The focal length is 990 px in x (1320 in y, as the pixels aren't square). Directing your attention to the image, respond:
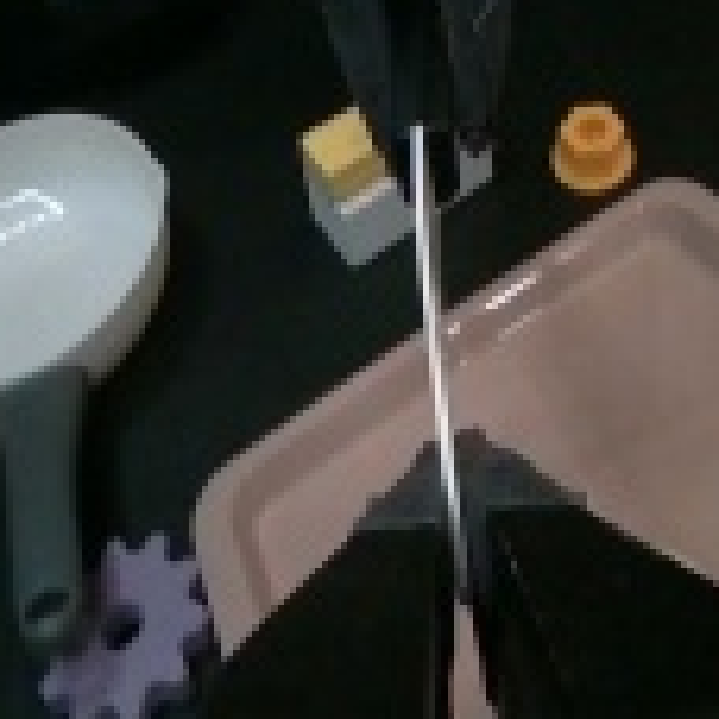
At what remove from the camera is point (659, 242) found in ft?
1.132

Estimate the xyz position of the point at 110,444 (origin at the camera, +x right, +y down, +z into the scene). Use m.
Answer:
(-0.083, 0.021, 0.340)

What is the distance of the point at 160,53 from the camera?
0.470m

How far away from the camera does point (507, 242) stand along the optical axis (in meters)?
0.364

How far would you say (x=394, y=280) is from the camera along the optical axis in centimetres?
36.0

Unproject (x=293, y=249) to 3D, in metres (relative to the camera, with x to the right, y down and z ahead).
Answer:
(-0.025, -0.032, 0.379)

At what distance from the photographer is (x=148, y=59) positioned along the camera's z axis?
0.468m

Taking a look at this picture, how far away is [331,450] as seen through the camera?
31.9 cm

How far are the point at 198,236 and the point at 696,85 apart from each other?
20.6 cm

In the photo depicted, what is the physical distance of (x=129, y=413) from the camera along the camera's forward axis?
0.347 metres

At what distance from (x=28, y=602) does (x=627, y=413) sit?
0.180m

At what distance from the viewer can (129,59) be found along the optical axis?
46.8 centimetres

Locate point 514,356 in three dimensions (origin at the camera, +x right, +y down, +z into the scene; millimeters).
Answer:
(52, -1, 330)

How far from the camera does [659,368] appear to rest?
1.033 ft
